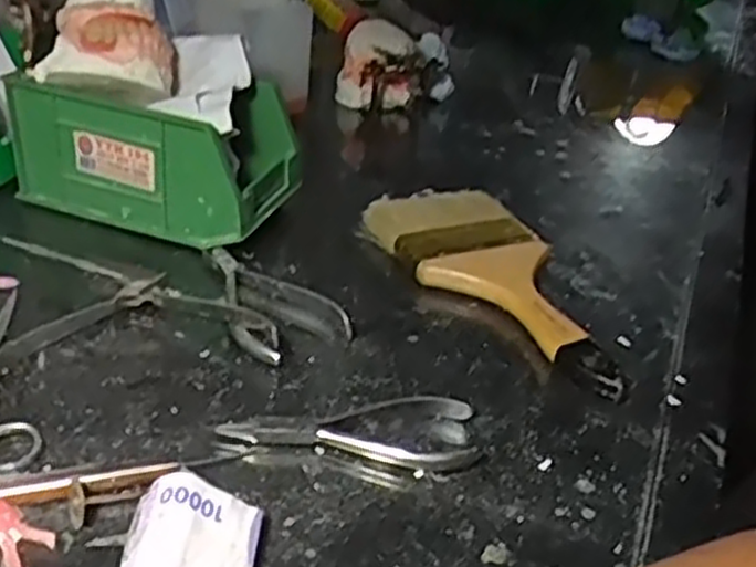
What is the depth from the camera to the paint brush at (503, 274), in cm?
54.5
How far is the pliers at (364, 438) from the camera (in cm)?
42.0
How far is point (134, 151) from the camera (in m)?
0.54
